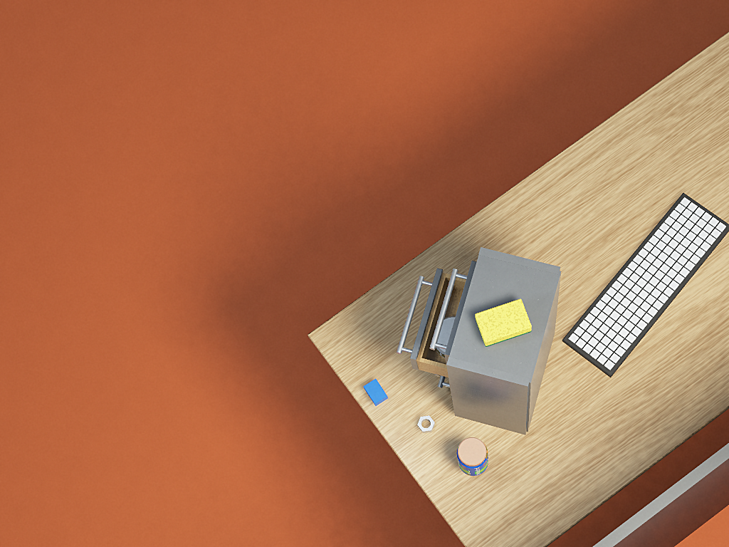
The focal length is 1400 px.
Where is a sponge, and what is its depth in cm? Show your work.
Location: (503, 323)
Endpoints: (479, 330), (527, 314)
Span in the image = √((527 − 479)² + (330 − 314)²) = 51 px
Actual span ≈ 9.2 cm
Distance from the camera = focal length × actual span / span in the image = 1400 × 9.2 / 51 = 252.5 cm
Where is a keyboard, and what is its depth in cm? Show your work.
Location: (646, 285)
Endpoints: (585, 359), (707, 209)
Span in the image = √((707 − 585)² + (359 − 209)²) = 193 px
Actual span ≈ 43.5 cm
Distance from the camera = focal length × actual span / span in the image = 1400 × 43.5 / 193 = 315.5 cm
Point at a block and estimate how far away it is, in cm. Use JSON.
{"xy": [375, 392], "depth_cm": 301.2}
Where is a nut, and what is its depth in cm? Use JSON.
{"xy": [423, 419], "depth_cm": 299.3}
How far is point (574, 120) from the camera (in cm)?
411.5
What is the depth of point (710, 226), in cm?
306.5
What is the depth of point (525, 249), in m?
3.107
